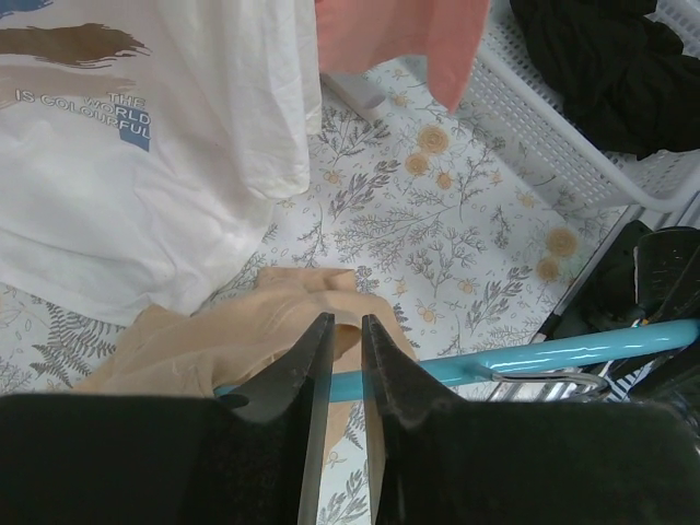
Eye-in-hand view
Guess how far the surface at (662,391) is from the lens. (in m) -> 0.195 m
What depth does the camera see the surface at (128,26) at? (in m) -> 0.318 m
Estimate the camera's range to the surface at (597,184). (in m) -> 0.463 m
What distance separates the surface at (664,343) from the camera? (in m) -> 0.180 m
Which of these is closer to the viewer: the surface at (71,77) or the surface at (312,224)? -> The surface at (71,77)
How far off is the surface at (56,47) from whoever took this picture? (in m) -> 0.351 m
